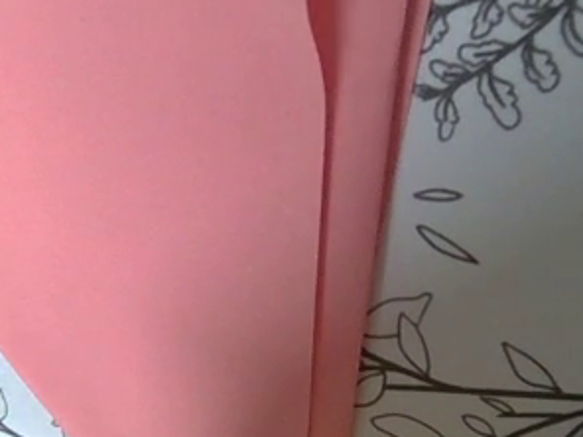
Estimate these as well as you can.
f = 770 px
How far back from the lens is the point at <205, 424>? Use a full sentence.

The distance between the lens and the point at <205, 424> is 8.3cm.

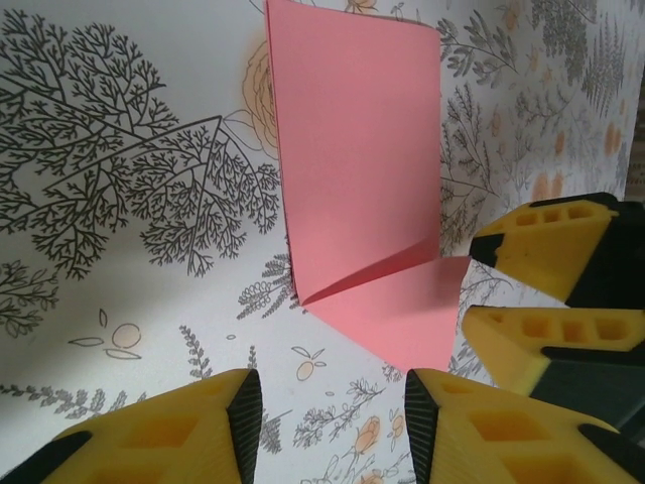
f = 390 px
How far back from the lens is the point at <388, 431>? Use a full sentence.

The distance between the lens and the point at <388, 431> is 20.9cm.

